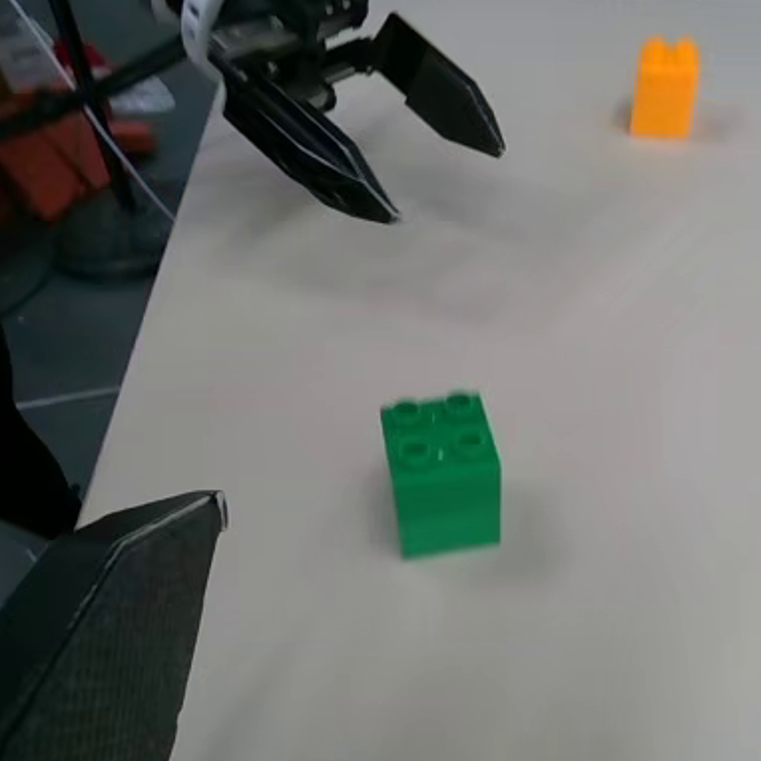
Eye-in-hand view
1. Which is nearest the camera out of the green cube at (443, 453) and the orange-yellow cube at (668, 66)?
the green cube
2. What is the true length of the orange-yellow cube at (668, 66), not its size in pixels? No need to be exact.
~5 cm
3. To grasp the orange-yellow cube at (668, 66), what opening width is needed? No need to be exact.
~3 cm
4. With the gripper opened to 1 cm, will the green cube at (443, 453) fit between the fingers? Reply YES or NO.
NO
